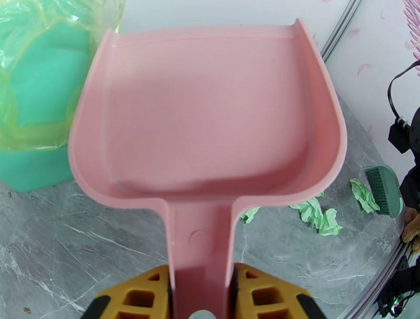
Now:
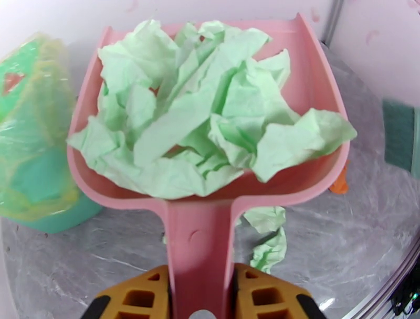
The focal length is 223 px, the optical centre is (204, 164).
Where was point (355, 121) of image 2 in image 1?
hidden
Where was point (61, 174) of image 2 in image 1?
[74, 94]
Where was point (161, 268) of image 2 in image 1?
on the gripper
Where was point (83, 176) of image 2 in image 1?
moved
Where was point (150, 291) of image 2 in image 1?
on the gripper
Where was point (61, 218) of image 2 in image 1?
[40, 167]
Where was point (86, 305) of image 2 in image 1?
[50, 290]
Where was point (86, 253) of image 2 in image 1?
[59, 222]
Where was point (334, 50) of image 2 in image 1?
hidden
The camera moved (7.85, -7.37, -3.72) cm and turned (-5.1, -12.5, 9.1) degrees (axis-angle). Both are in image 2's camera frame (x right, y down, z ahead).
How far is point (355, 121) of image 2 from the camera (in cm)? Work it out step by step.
Match in image 1: hidden, so can't triangulate
Depth ≈ 43.9 cm
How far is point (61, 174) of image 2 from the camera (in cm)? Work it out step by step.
Match in image 1: (74, 94)
Lens distortion: too large to triangulate
Depth ≈ 21.6 cm
